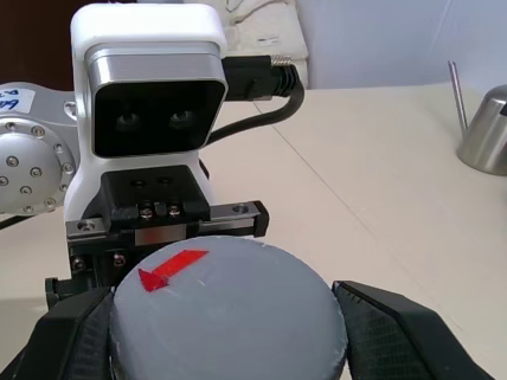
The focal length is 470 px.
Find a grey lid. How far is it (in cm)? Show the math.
Pixel: (229, 353)
Edges: (113, 340), (346, 340)
Apparent span = 346 − 113 = 233 px
Real span ≈ 4.6 cm
Depth = focal length × real span / apparent span = 470 × 4.6 / 233 = 9.3 cm
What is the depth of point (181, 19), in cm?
13.8
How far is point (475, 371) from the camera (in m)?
0.065
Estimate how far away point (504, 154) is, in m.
0.557
